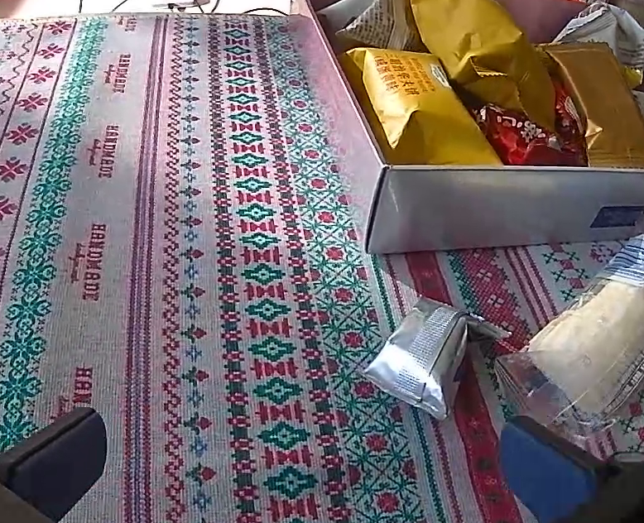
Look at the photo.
How far away from the viewer does point (9,9) sit (centimeters)? Roughly is fine. Just the number.

102

ok so point (65,272) and point (287,164), which one is further away from the camera in this shot

point (287,164)

Point (555,31) — depth (centimeters)? Roughly is fine. Just the number.

40

camera to point (2,342) distance pls
Give it in centimeters. Roughly is fine. Just the number.

20

